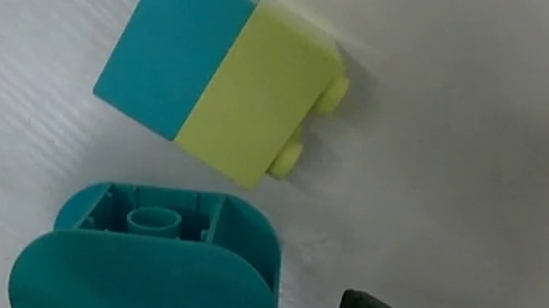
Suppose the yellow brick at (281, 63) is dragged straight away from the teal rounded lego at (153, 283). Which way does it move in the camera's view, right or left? right
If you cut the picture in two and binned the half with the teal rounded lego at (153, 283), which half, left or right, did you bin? left
